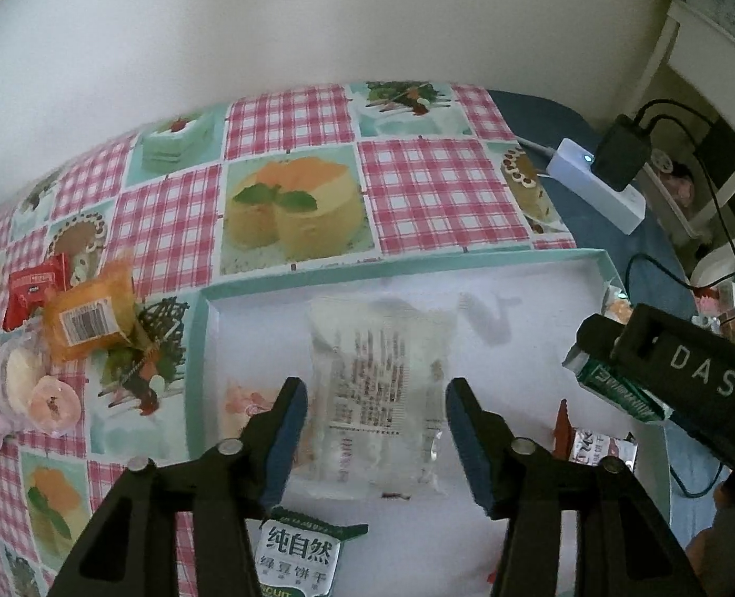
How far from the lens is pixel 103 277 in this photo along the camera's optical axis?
0.17 metres

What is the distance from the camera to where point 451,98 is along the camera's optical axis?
0.30m

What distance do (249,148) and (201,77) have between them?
0.14 metres

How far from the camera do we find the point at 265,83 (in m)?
0.30

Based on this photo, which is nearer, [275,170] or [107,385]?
[107,385]

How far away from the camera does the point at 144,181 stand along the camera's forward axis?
0.835 feet

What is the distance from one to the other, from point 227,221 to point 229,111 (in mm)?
150

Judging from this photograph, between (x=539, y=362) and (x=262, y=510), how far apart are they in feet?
0.64

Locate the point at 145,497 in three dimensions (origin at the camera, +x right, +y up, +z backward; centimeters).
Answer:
(-5.2, -4.6, -5.1)

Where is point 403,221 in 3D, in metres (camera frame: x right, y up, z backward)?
(0.027, 0.059, -0.242)

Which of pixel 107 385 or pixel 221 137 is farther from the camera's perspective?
pixel 221 137

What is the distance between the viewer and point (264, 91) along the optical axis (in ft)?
1.03

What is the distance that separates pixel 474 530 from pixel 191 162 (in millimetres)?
375

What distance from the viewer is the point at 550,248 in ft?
0.78

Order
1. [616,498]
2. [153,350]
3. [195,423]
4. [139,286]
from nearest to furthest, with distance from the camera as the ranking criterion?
[616,498], [195,423], [153,350], [139,286]

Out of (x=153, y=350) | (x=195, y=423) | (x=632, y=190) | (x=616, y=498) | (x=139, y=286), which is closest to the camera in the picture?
(x=616, y=498)

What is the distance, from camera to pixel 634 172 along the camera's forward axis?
0.21m

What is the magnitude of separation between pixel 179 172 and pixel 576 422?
39.4 centimetres

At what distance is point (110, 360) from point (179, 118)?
27.2cm

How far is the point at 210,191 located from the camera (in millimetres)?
250

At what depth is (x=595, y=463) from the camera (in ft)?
0.46

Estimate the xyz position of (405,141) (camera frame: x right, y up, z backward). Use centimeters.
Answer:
(3.6, 14.9, -27.8)

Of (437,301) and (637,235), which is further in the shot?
(637,235)
